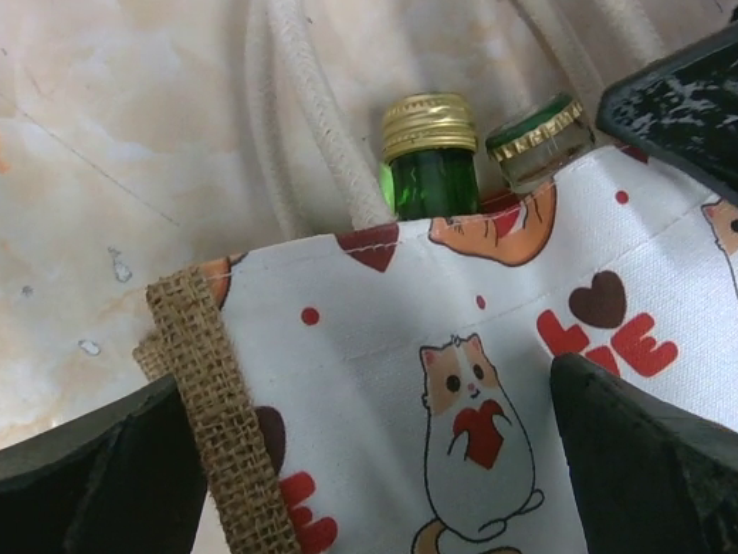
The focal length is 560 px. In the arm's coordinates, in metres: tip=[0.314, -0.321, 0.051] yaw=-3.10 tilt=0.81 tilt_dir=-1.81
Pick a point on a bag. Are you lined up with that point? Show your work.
Bag: pixel (361, 372)
Where the gripper would land, going straight down: (389, 367)
Offset right in the picture ≈ -0.013 m
Offset up in the picture ≈ 0.005 m
Picture right, in the arm's axes = (cos(yaw), sin(yaw)) = (cos(-3.10), sin(-3.10)) = (-0.999, -0.042)
Picture up, in the arm's axes = (-sin(yaw), cos(yaw)) = (0.042, -0.999)
Move = offset right × picture right + offset up × picture up = -0.013 × (-0.999, -0.042) + 0.005 × (0.042, -0.999) = (0.013, -0.004) m
Target = tip + move = (0.314, -0.321) + (0.013, -0.004) = (0.327, -0.325) m
Length of the move = √(0.013² + (-0.004)²) = 0.014 m
Lined up (within 0.02 m)? 0.014 < 0.02, so yes
